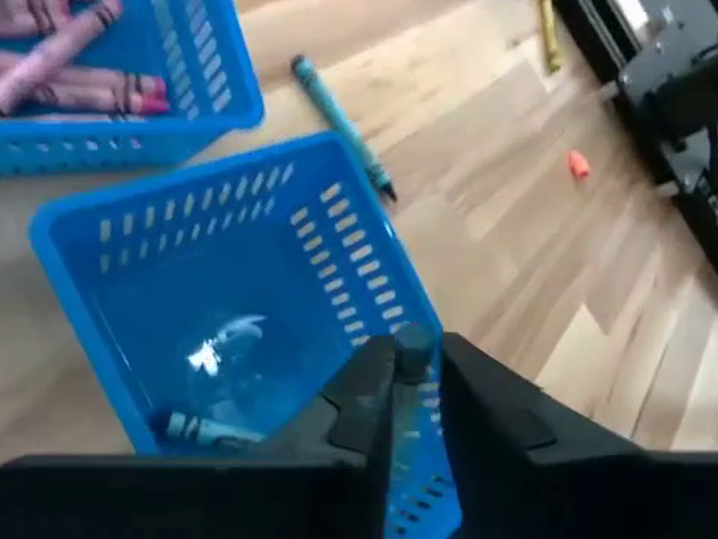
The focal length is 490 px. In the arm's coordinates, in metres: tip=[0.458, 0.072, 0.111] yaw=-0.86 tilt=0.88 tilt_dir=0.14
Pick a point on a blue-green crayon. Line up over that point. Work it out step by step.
Blue-green crayon: pixel (413, 357)
Spot straight below the gripper: (249, 402)
Offset right in the image ≈ -0.008 m, ignoring height (the point only appears right of the landing spot because of the viewpoint)
Offset up in the image ≈ -0.001 m
Image right, in the arm's axes = (cos(yaw), sin(yaw)) = (cos(-0.86), sin(-0.86)) = (0.652, -0.758)
Image up, in the arm's axes = (-sin(yaw), cos(yaw)) = (0.758, 0.652)
Move = offset right × image right + offset up × image up = -0.008 × (0.652, -0.758) + (-0.001) × (0.758, 0.652) = (-0.006, 0.005) m
Target = tip + move = (0.458, 0.072) + (-0.006, 0.005) = (0.452, 0.077) m
Distance to move = √((-0.006)² + 0.005²) = 0.008 m
Lined up already (within 0.02 m)? 0.008 < 0.02, so yes
